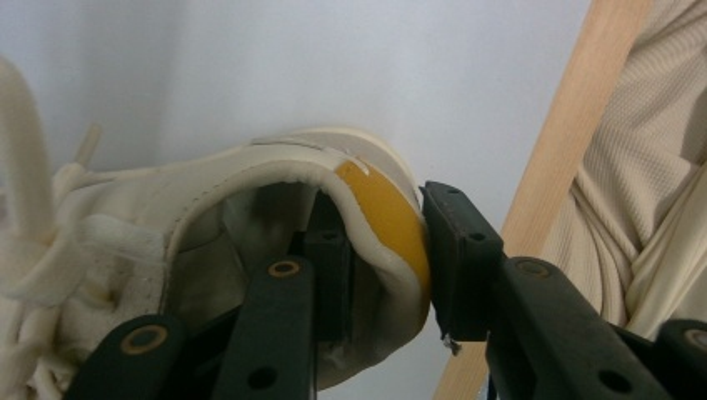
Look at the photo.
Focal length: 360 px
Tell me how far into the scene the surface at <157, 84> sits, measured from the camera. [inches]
4.6 inches.
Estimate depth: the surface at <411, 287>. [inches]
3.3 inches.
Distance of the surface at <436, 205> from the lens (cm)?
9.0 centimetres.
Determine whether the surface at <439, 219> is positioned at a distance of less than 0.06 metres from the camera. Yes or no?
No.
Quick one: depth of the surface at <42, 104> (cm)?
11.3 centimetres.
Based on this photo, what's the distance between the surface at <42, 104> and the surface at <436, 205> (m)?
0.125 metres.
